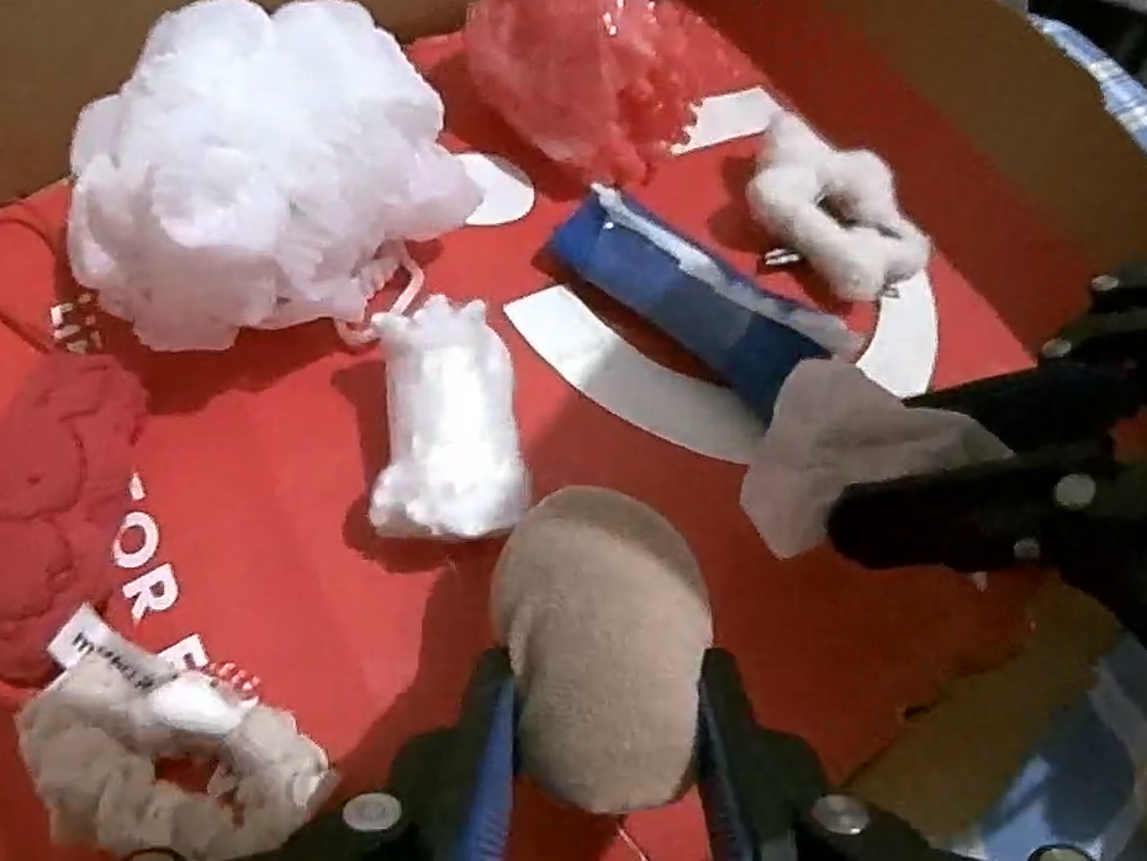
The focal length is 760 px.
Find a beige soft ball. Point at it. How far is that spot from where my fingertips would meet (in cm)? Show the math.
Where the fingertips would meet: pixel (604, 678), depth ~ 13.1 cm
Beige soft ball: pixel (601, 596), depth ~ 11.1 cm
Forward = object depth - fingertip depth = 11.1 - 13.1 = -2.0 cm
Right of the fingertips ~ 0.0 cm
Down from the fingertips ~ -1.8 cm
Total distance = sqrt(forward**2 + right**2 + down**2) = sqrt((-2.0)**2 + 0.0**2 + (-1.8)**2) = 2.7 cm
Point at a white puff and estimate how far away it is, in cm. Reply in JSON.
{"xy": [826, 201], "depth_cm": 21.7}
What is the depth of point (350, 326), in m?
0.170
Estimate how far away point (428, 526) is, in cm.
13.7
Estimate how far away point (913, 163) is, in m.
0.229
